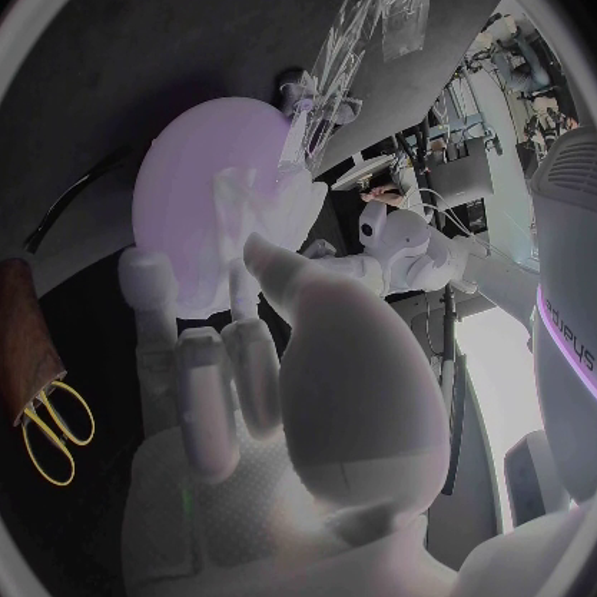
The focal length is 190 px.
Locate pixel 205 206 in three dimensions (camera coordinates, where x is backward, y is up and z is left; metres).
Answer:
(-0.115, 0.050, 0.062)

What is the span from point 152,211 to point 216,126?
0.07 meters

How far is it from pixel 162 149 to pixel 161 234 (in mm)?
52

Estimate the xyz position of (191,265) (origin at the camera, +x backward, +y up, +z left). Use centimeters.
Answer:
(-12.8, 2.0, 7.9)

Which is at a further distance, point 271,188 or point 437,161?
point 437,161

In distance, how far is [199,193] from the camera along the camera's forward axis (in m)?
0.11

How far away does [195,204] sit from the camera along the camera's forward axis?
0.11 m

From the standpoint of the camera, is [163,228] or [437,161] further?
[437,161]

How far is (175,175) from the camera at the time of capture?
107mm

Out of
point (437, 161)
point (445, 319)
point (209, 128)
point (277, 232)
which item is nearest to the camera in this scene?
point (209, 128)

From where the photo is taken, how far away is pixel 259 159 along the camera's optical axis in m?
0.12

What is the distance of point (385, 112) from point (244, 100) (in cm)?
38.1

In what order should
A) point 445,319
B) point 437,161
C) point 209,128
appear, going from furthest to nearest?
point 437,161
point 445,319
point 209,128

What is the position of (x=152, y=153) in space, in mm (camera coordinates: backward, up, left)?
(-107, 91, 111)

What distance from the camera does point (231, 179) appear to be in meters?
0.11

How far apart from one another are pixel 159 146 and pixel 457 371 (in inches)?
29.30

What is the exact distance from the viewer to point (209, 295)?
14.8 cm

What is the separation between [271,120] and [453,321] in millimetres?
706

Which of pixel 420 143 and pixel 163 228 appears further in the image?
pixel 420 143

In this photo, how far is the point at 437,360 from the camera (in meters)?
0.54

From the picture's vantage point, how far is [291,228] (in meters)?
0.16

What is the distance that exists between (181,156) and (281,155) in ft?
0.23

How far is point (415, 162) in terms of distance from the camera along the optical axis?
24.14 inches
